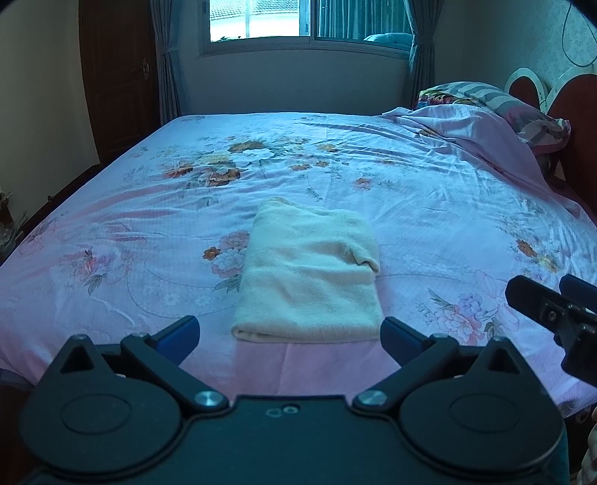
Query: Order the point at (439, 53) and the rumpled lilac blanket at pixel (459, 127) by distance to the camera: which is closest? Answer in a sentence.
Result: The rumpled lilac blanket at pixel (459, 127) is closest.
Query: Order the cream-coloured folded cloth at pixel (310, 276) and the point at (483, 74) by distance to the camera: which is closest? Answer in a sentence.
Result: The cream-coloured folded cloth at pixel (310, 276) is closest.
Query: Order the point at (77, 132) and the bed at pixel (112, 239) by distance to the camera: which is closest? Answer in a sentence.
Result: The bed at pixel (112, 239) is closest.
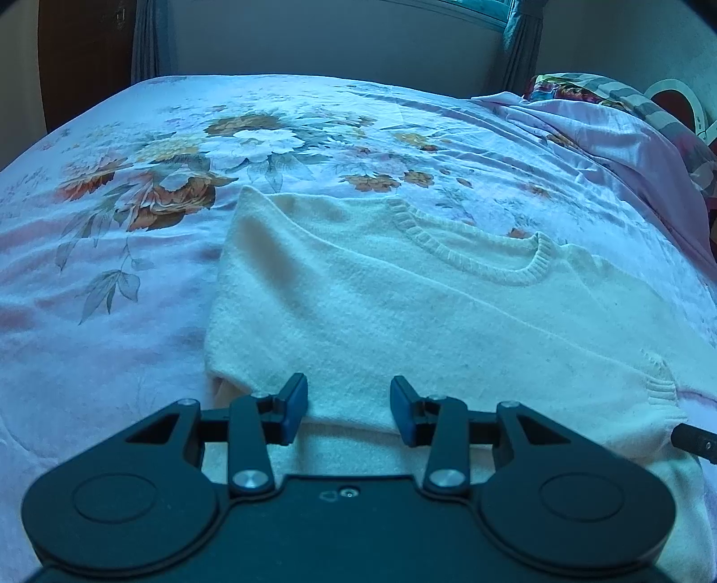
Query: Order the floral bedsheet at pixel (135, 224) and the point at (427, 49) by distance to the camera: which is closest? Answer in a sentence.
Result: The floral bedsheet at pixel (135, 224) is closest.
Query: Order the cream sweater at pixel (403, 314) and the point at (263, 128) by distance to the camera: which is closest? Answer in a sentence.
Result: The cream sweater at pixel (403, 314) is closest.
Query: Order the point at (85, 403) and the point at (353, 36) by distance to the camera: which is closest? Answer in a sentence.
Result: The point at (85, 403) is closest.
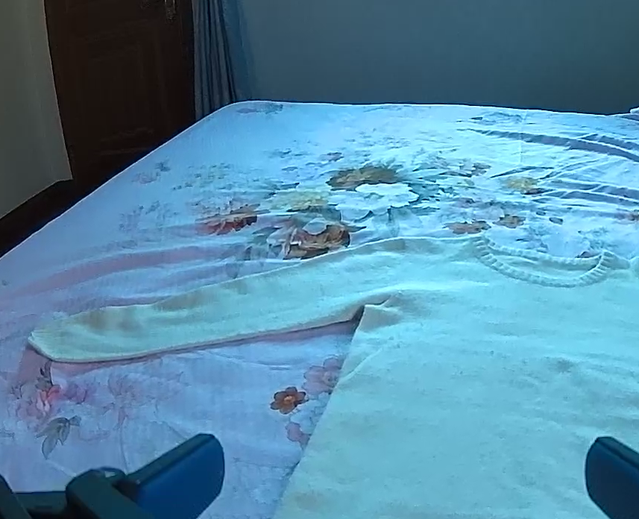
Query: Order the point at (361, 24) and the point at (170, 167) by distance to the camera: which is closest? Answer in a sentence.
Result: The point at (170, 167) is closest.
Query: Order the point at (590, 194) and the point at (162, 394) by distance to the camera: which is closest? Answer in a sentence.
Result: The point at (162, 394) is closest.
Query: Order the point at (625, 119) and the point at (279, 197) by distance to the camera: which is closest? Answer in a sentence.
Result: The point at (279, 197) is closest.
